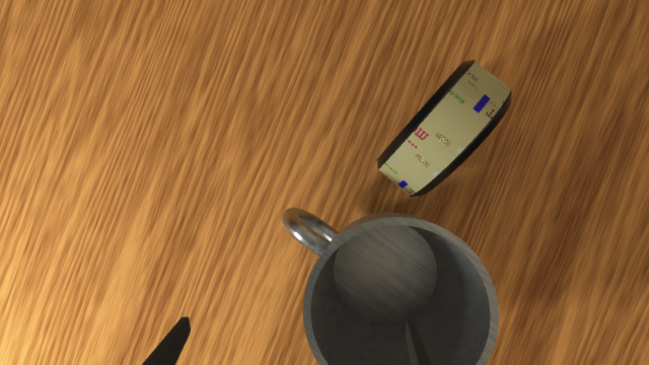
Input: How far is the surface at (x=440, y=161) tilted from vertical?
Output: 61 deg
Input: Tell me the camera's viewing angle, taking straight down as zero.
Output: 5 deg
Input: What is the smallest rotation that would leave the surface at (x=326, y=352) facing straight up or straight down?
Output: 88 deg
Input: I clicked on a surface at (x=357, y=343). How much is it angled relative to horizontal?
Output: 86 deg
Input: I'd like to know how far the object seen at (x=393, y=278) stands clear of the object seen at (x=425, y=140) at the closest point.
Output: 0.4 in
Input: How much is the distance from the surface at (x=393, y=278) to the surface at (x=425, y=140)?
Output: 4.6 in
